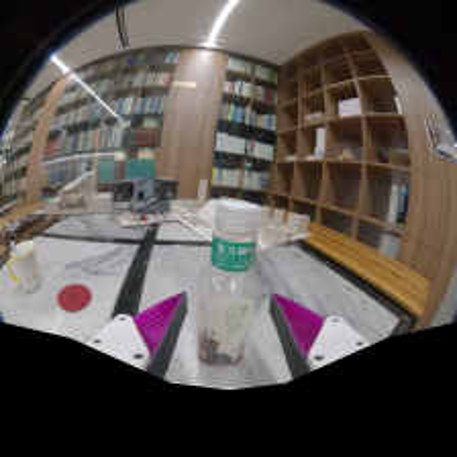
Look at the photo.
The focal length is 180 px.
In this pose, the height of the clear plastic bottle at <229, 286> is 20 cm.
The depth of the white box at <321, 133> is 157 cm.
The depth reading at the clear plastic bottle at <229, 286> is 15 cm.
